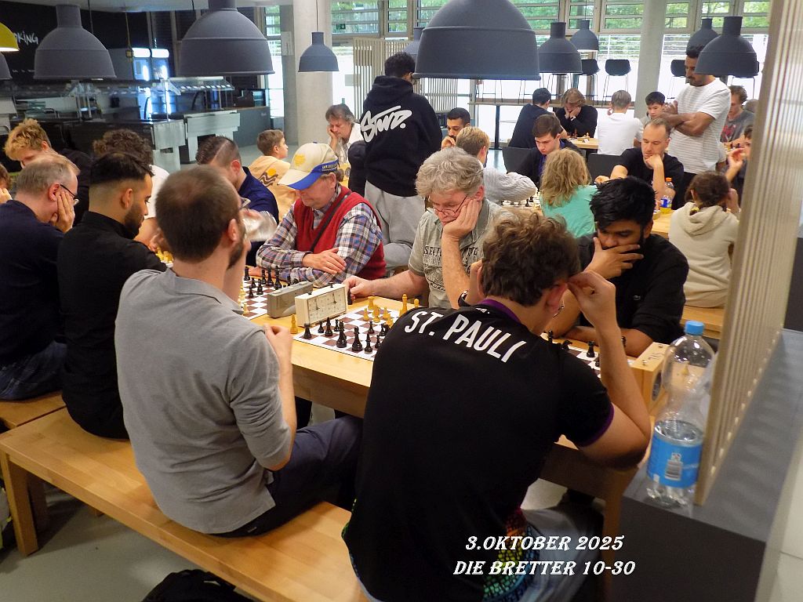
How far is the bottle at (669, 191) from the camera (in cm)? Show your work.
Endpoints: (669, 177), (663, 210)
Actual size ≈ 21.9 cm
Size in pixels = sqrt((669 - 663)^2 + (210 - 177)^2) = 34 px
Focal length ≈ 700 px
Depth = focal length * actual size / size in pixels = 700 * 21.9 / 34 = 450.9 cm
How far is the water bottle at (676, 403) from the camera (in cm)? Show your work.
Endpoints: (696, 320), (667, 505)
Actual size ≈ 33.5 cm
Size in pixels = sqrt((696 - 667)^2 + (505 - 320)^2) = 187 px
Depth = focal length * actual size / size in pixels = 700 * 33.5 / 187 = 125.4 cm
